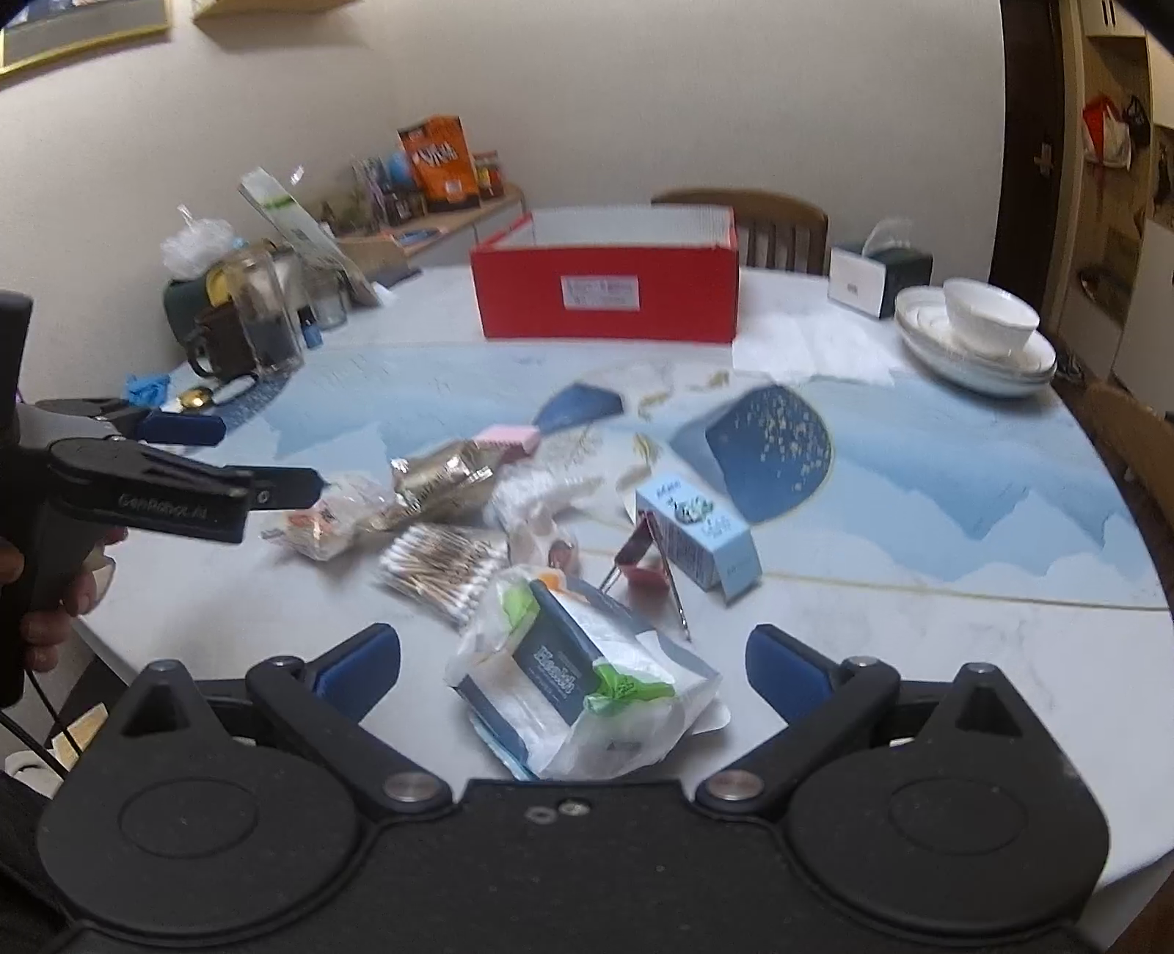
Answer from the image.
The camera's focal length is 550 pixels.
The maximum extent of the light blue carton at x=698, y=533 is roughly 9.3 centimeters.
The true width of the light blue carton at x=698, y=533 is 4.7 centimeters.
Of the light blue carton at x=698, y=533 and the tissue box at x=877, y=276, the one nearer the lens is the light blue carton.
